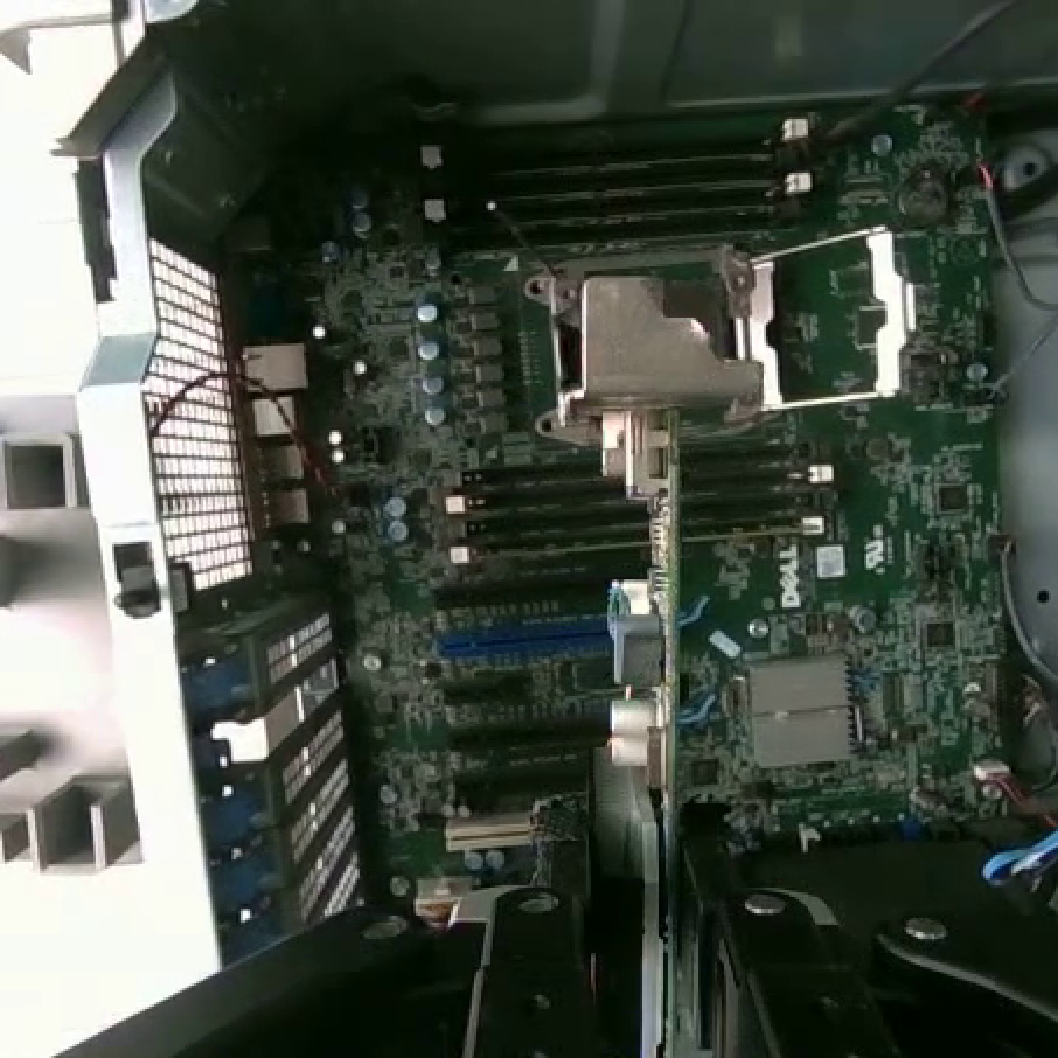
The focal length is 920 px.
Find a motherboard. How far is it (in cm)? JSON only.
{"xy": [804, 531], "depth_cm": 37.4}
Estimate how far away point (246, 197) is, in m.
0.322
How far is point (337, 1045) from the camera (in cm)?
9.0
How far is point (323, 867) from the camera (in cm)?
33.6
